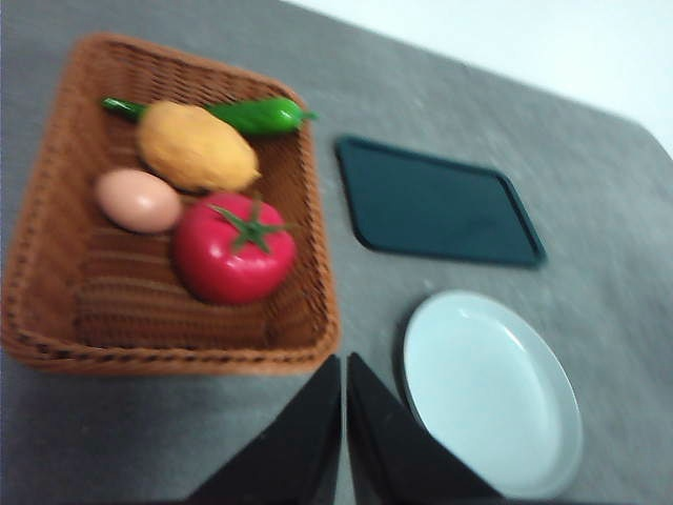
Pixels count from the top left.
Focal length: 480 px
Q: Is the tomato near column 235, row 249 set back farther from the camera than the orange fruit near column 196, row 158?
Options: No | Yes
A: No
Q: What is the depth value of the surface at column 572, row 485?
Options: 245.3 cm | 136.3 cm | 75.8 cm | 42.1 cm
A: 42.1 cm
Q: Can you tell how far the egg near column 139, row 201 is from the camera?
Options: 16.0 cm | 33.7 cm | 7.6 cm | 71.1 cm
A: 33.7 cm
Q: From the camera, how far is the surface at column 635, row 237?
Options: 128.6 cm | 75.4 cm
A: 75.4 cm
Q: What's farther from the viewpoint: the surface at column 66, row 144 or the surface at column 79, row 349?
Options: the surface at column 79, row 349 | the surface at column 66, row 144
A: the surface at column 66, row 144
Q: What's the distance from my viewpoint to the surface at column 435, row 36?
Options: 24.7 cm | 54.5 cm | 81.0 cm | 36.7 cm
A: 81.0 cm
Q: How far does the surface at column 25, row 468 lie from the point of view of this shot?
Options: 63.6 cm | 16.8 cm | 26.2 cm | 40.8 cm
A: 26.2 cm
